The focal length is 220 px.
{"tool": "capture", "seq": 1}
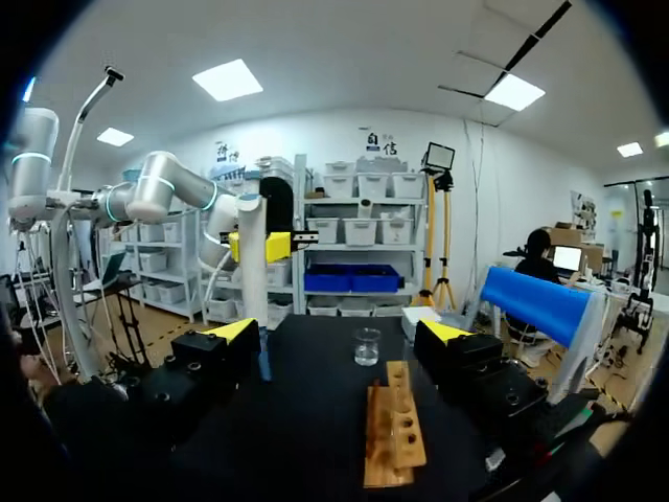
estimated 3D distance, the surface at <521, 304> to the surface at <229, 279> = 241 cm
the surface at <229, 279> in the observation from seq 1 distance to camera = 214 cm
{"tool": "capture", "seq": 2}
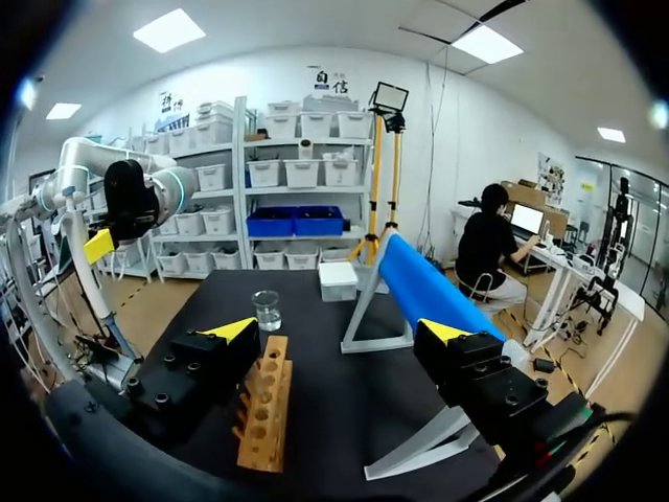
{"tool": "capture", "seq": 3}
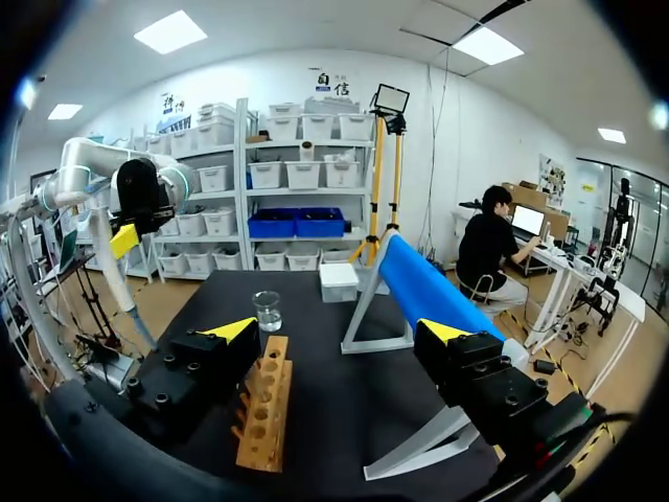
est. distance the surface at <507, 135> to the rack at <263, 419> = 382 cm
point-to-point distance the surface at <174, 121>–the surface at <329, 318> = 291 cm
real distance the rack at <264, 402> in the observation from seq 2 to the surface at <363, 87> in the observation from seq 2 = 265 cm
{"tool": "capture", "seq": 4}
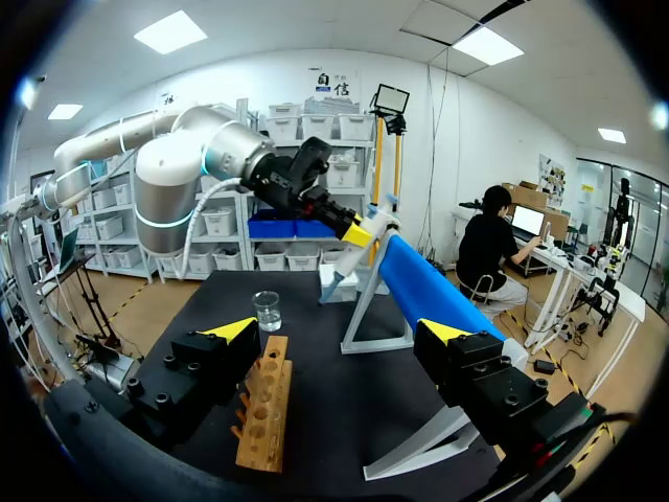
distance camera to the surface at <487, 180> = 248 cm
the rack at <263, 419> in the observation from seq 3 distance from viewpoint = 22 cm
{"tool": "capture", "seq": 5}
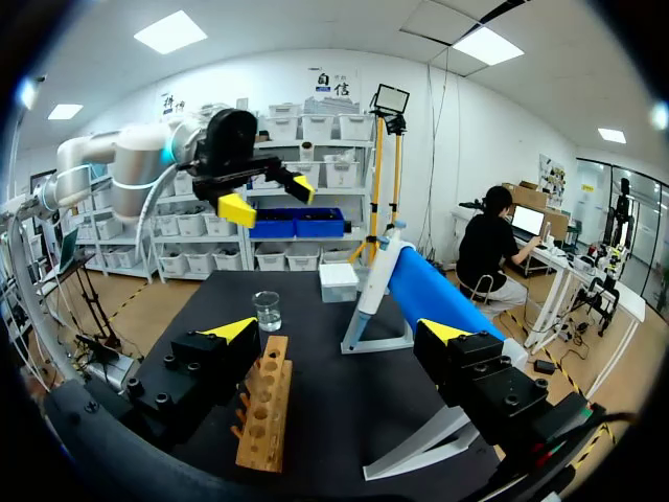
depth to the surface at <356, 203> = 244 cm
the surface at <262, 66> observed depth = 178 cm
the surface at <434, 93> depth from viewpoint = 205 cm
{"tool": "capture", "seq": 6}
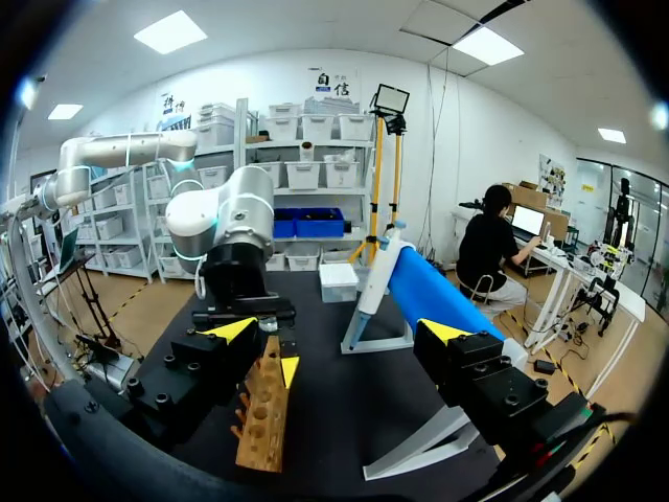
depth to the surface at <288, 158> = 214 cm
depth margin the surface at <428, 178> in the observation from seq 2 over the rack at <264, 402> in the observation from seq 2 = 216 cm
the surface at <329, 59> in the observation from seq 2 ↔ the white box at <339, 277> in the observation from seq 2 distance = 247 cm
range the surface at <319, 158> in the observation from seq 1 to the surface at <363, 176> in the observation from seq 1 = 77 cm
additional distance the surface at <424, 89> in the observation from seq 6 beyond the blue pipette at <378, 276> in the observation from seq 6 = 172 cm
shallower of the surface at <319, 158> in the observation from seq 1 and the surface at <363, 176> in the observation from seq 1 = the surface at <363, 176> in the observation from seq 1
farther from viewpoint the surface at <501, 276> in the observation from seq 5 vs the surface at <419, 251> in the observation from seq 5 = the surface at <419, 251> in the observation from seq 5
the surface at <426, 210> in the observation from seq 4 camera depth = 252 cm
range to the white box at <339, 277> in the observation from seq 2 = 63 cm
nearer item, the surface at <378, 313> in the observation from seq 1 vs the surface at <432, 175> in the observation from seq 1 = the surface at <432, 175> in the observation from seq 1
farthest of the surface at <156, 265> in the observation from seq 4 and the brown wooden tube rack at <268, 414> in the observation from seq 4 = the surface at <156, 265> in the observation from seq 4
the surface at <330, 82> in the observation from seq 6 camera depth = 194 cm
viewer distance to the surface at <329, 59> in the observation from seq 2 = 182 cm
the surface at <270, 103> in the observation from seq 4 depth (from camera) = 196 cm
